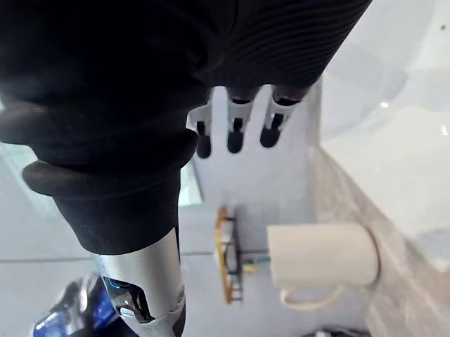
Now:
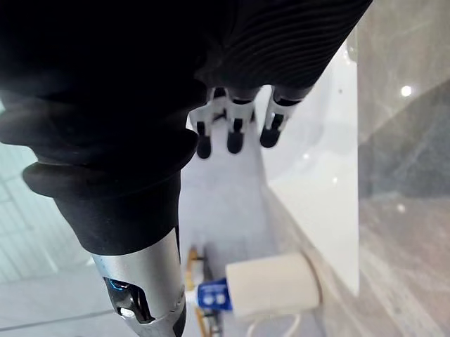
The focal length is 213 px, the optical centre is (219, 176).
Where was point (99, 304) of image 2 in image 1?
hidden
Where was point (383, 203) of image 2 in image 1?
out of view
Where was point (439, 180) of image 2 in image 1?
out of view
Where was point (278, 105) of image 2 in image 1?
on the gripper
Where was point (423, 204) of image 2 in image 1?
out of view
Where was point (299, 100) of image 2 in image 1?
on the gripper
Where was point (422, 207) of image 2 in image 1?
out of view
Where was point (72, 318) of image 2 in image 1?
hidden
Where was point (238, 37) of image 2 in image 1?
on the gripper
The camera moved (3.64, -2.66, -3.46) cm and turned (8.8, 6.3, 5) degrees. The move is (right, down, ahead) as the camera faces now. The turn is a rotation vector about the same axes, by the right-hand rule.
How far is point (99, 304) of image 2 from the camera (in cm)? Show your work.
Match in image 1: hidden, so can't triangulate
Estimated depth: about 75.9 cm
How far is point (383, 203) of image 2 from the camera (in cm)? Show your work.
Match in image 1: out of view, so can't triangulate
Estimated depth: about 12.6 cm
